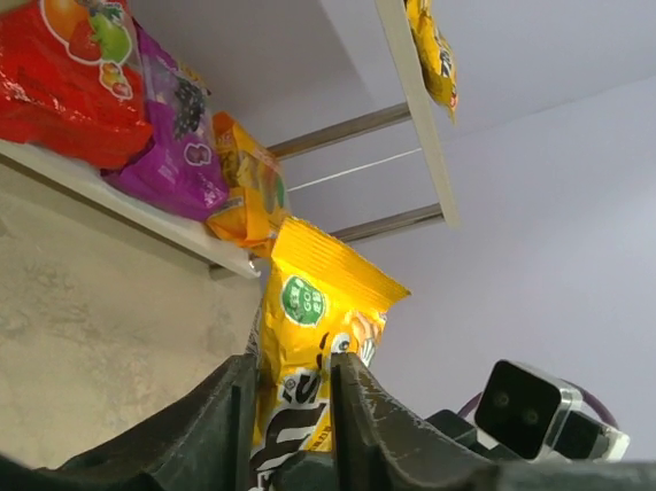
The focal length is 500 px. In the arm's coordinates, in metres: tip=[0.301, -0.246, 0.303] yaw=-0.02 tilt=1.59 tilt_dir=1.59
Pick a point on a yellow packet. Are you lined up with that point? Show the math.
Yellow packet: at (331, 295)
Going straight down, the gripper lands at: (294, 363)
Offset right in the picture ≈ -0.006 m, after correcting for the viewing angle (in raw pixels, the point is right of the landing spot)
Offset up in the picture ≈ 0.018 m
Picture right, in the arm's axes = (cos(yaw), sin(yaw)) = (cos(-0.02), sin(-0.02)) = (1.000, -0.020)
Picture up, in the arm's axes = (-sin(yaw), cos(yaw)) = (0.020, 1.000)
Move = offset right · picture right + offset up · picture up = -0.006 · (1.000, -0.020) + 0.018 · (0.020, 1.000) = (-0.006, 0.018) m
Target = tip + move = (0.301, -0.246) + (-0.006, 0.018) = (0.295, -0.228) m
Length of the move = √((-0.006)² + 0.018²) = 0.019 m
Lined up (within 0.02 m)? 0.019 < 0.02, so yes
